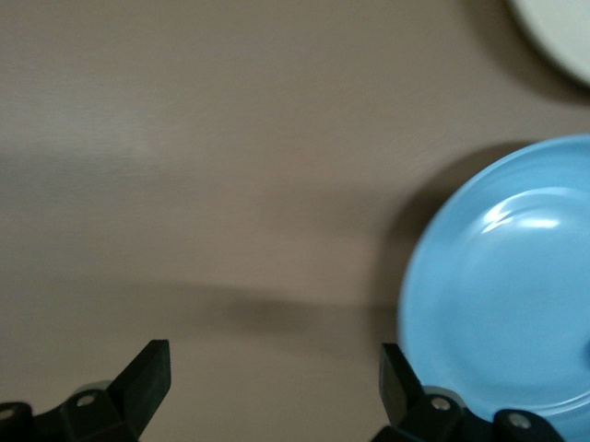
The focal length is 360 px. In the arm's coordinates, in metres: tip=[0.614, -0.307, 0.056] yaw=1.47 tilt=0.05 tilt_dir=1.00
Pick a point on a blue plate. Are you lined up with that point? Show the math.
Blue plate: at (502, 295)
Where the gripper would land: (277, 312)
Gap right in the image ≈ 0.144 m
Gap up in the image ≈ 0.008 m
Image right, in the arm's axes = (cos(yaw), sin(yaw)) = (cos(1.47), sin(1.47)) = (0.101, 0.995)
Image up, in the arm's axes = (-sin(yaw), cos(yaw)) = (-0.995, 0.101)
Move = gap right × image right + gap up × image up = 0.144 × (0.101, 0.995) + 0.008 × (-0.995, 0.101) = (0.007, 0.144) m
New position = tip + move = (0.614, -0.307) + (0.007, 0.144) = (0.621, -0.163) m
Distance to move = √(0.007² + 0.144²) = 0.144 m
Lined up (within 0.02 m)? 0.144 ≥ 0.02, so no
